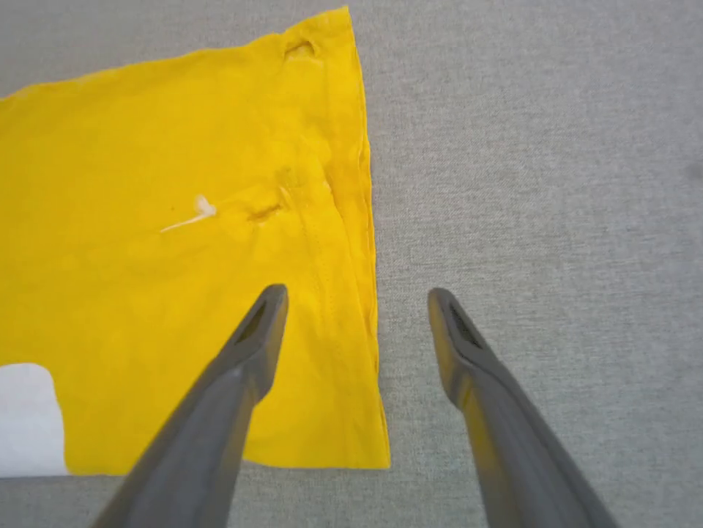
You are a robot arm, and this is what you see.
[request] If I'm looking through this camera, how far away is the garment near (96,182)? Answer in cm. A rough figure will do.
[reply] approximately 19 cm
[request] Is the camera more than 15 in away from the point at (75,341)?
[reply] no
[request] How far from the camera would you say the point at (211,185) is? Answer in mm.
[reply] approximately 179 mm
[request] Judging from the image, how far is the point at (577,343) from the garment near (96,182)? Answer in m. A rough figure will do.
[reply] approximately 0.24 m
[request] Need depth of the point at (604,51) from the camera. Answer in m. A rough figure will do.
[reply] approximately 0.18 m
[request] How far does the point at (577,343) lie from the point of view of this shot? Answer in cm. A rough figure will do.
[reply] approximately 14 cm
